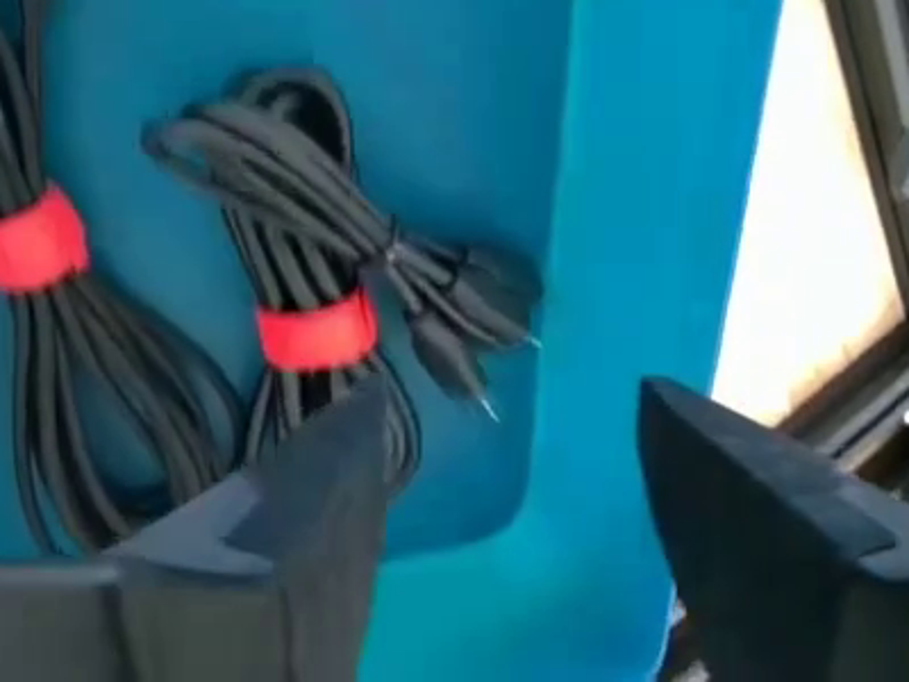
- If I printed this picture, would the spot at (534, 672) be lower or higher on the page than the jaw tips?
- lower
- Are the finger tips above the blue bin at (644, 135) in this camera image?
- no
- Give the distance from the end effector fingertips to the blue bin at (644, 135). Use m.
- 0.111 m
